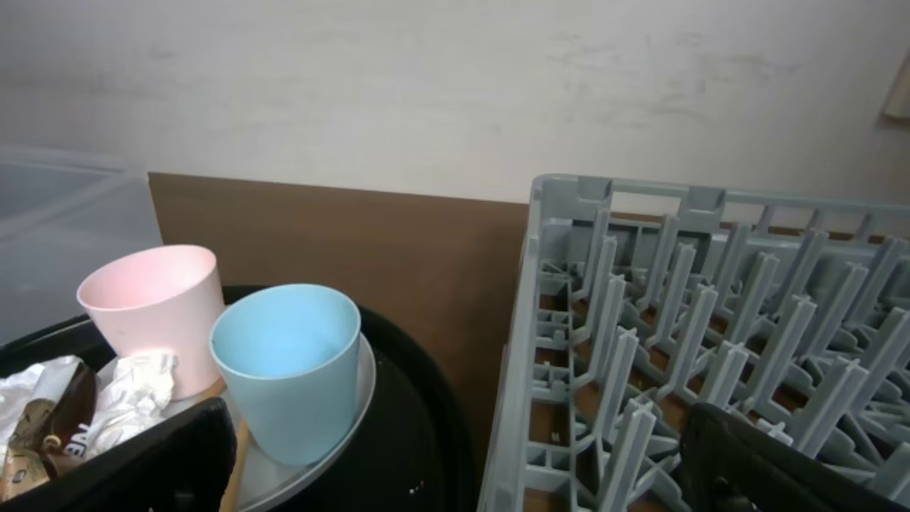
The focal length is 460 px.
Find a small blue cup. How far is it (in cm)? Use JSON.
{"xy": [286, 334], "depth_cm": 27.8}
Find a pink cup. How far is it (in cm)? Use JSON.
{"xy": [152, 320], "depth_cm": 26.5}
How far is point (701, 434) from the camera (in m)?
0.09
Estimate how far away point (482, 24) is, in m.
0.53
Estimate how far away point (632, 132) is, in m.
0.56
